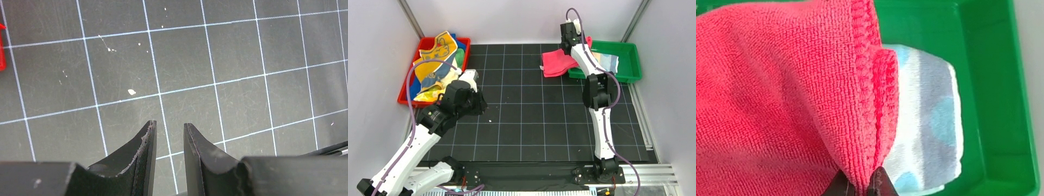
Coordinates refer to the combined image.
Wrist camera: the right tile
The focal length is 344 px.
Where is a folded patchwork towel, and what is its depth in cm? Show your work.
Pixel: (928, 123)
Endpoints: (922, 195), (924, 51)
Apparent span = √((924 - 922)² + (195 - 51)²) = 144 px
Real span ≈ 13.2 cm
Distance from the camera = focal length × real span / apparent span = 344 × 13.2 / 144 = 31.5 cm
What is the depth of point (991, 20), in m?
0.376
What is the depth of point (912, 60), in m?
0.307
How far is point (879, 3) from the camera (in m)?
0.319
